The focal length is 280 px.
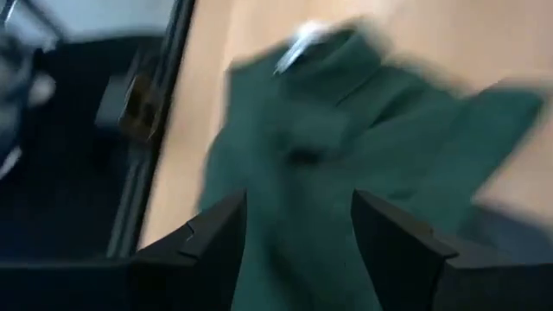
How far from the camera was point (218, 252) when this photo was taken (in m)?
0.066

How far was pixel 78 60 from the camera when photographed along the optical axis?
33.3 cm

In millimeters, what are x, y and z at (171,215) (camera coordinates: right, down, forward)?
(-99, 57, 266)

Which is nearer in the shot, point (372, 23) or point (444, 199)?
point (444, 199)

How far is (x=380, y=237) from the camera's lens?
8.3cm

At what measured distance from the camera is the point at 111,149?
0.292 metres

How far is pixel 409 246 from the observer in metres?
0.069

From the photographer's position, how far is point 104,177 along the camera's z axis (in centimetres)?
28.7

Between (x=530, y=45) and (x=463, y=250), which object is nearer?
(x=463, y=250)

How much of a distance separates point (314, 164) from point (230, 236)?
0.574 ft

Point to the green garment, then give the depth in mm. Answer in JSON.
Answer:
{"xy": [294, 155], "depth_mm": 246}

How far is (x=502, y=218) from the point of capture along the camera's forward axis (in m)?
0.222

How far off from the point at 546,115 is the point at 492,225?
0.112 meters

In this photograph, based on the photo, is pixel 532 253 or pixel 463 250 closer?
pixel 463 250

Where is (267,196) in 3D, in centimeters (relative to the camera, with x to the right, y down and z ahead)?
(-0.7, 3.3, 22.7)

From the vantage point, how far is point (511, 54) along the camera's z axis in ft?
0.868

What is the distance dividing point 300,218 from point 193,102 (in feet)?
0.555

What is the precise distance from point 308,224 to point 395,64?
0.173 meters
